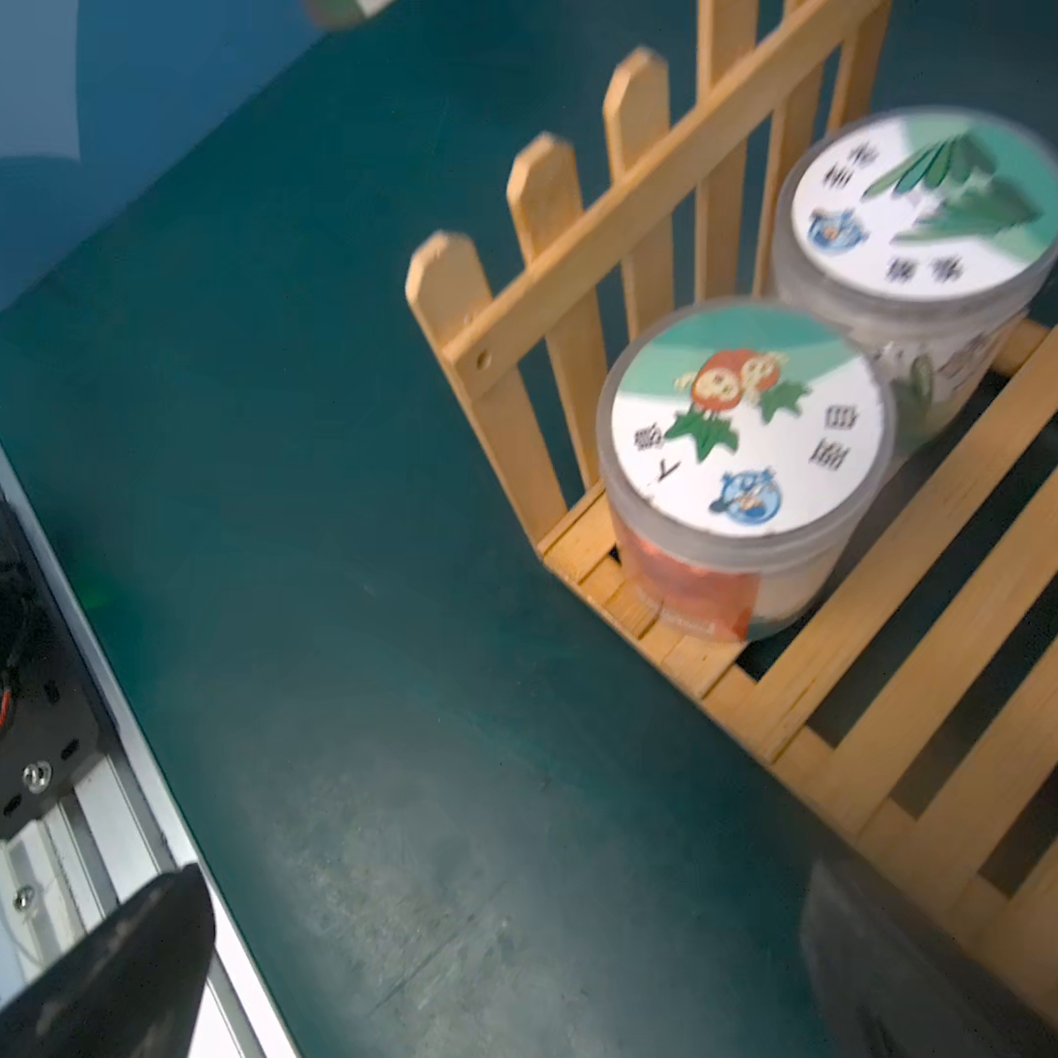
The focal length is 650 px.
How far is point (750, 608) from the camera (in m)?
0.222
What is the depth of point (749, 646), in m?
0.265
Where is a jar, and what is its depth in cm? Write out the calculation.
Position in the image: (746, 416)
Opposite edges: (603, 390), (849, 534)
Size in the image = √((849 − 603)² + (534 − 390)²) = 285 px
Actual size ≈ 8.4 cm
Distance = focal length × actual size / size in the image = 650 × 8.4 / 285 = 19.2 cm
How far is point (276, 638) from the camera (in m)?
0.329
